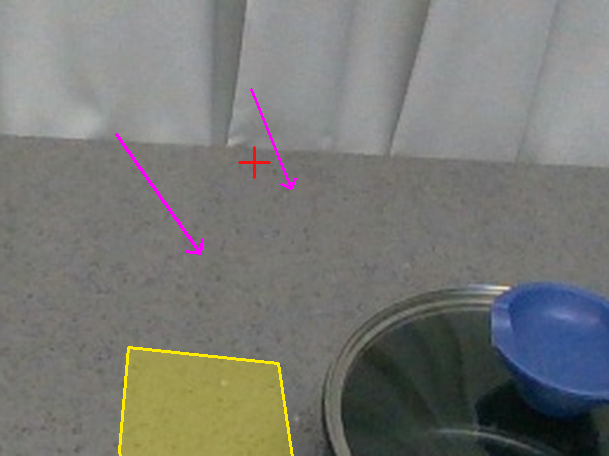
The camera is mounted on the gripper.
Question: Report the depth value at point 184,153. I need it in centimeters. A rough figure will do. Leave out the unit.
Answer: 70

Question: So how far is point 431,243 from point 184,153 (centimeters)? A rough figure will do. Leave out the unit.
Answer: 20

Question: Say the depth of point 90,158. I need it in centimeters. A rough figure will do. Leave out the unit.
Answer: 68

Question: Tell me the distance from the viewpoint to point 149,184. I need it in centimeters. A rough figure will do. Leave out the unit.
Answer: 66

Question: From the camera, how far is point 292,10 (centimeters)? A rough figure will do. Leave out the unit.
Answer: 64

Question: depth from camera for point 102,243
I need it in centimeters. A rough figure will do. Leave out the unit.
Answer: 59

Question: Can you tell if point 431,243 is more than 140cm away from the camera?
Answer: No.

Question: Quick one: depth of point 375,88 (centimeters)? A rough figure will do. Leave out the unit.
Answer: 71

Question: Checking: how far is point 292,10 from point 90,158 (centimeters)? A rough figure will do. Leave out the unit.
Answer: 18

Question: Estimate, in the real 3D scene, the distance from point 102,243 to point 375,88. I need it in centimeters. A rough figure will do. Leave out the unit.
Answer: 24

